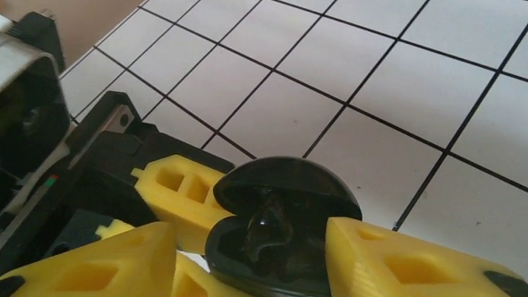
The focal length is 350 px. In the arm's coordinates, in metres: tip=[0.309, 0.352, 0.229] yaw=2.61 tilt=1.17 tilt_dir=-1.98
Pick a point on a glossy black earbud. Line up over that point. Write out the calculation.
Glossy black earbud: at (264, 230)
Spot straight below the gripper: (260, 251)
Error right in the image: about 0.003 m
Error up in the image: about 0.004 m
Image right, in the arm's axes = (cos(yaw), sin(yaw)) = (cos(2.61), sin(2.61)) = (-0.862, 0.507)
Image up, in the arm's axes = (-sin(yaw), cos(yaw)) = (-0.507, -0.862)
Move = error right * image right + error up * image up = 0.003 * (-0.862, 0.507) + 0.004 * (-0.507, -0.862) = (-0.005, -0.002) m
New position = tip + move = (0.309, 0.352) + (-0.005, -0.002) = (0.304, 0.350) m
Distance to move = sqrt((-0.005)^2 + (-0.002)^2) = 0.005 m
Lined up to begin with (within 0.02 m)? 0.005 < 0.02, so yes
